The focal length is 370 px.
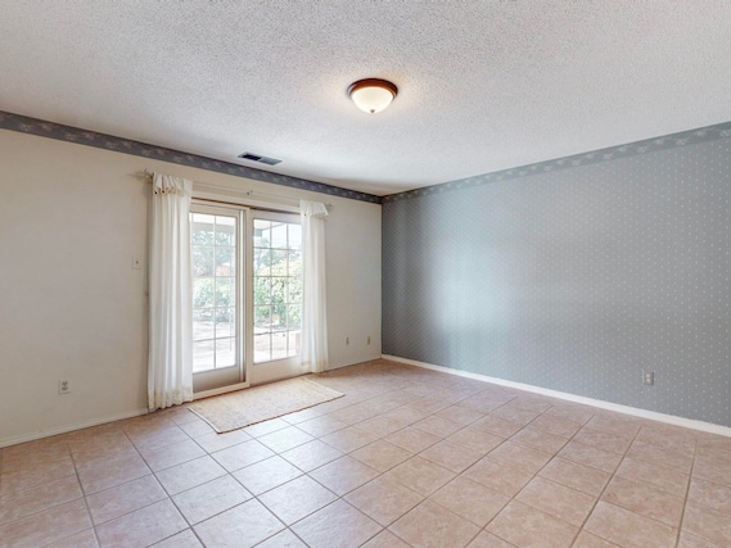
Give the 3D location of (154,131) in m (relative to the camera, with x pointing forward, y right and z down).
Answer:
(3.12, -1.85, -1.25)

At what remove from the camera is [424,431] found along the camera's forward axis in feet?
10.3

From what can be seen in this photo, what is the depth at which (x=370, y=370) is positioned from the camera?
5078 millimetres

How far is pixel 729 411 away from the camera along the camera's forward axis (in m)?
3.16

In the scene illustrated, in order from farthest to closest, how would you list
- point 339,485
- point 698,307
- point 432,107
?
point 698,307
point 432,107
point 339,485

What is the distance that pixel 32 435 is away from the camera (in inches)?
110

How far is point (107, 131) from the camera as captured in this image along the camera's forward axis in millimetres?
3101

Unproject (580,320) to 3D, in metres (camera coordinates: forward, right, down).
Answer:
(3.94, 2.24, 0.49)

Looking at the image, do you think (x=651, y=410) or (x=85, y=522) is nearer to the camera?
(x=85, y=522)

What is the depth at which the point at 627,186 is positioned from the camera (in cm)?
364

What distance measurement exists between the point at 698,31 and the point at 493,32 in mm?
1052

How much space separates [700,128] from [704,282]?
4.34 feet

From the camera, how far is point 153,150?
346 cm

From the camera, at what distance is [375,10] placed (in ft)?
5.78

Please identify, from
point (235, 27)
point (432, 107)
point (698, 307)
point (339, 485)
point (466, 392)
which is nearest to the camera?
point (235, 27)

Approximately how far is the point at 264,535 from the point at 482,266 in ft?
12.3

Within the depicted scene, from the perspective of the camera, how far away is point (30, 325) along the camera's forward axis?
9.18 feet

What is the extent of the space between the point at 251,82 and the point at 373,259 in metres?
3.62

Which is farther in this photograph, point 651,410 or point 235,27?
point 651,410

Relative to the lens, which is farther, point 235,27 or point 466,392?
point 466,392

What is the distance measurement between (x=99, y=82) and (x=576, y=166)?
428cm

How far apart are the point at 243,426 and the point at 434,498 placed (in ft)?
5.83

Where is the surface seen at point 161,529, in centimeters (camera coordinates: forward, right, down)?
(188, -108, 135)
